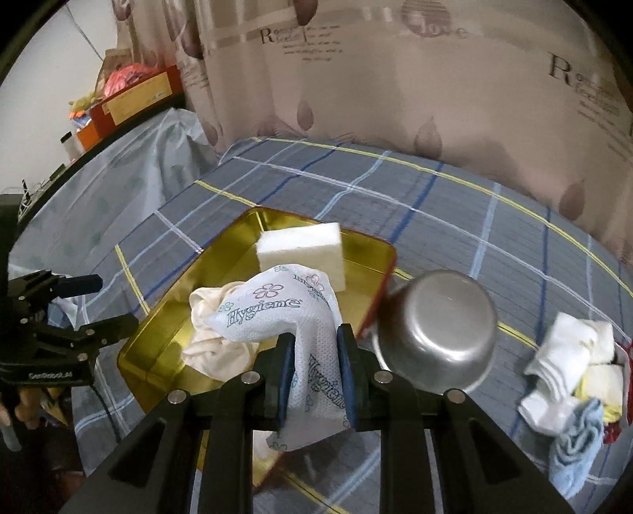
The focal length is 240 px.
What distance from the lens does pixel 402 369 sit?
177 millimetres

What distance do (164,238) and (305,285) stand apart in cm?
33.1

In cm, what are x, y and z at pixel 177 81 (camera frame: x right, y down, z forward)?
(-49.7, -67.7, 57.7)

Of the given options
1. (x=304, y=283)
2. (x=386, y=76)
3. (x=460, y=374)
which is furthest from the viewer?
(x=386, y=76)

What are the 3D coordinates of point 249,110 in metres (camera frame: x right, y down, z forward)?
(-0.168, -0.401, 0.509)

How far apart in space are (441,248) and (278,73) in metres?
0.50

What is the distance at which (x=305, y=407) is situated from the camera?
87 millimetres

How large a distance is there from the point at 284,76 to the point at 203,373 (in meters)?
0.57

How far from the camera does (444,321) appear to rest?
0.540ft

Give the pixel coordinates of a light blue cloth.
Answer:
(578, 443)

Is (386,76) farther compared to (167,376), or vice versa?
(386,76)

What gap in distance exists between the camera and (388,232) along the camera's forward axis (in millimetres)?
286

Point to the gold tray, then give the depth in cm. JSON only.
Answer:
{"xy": [222, 253], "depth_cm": 25.7}

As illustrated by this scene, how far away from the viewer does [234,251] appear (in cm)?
27.3

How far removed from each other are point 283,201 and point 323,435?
0.32m

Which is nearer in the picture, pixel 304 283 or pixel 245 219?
pixel 304 283

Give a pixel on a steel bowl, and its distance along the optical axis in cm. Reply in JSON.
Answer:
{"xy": [439, 325], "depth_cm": 16.3}

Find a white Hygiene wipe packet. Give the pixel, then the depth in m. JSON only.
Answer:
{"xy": [293, 316], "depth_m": 0.108}

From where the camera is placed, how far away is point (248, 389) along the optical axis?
0.235 feet

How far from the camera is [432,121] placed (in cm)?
31.1

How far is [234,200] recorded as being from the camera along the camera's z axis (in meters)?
0.38
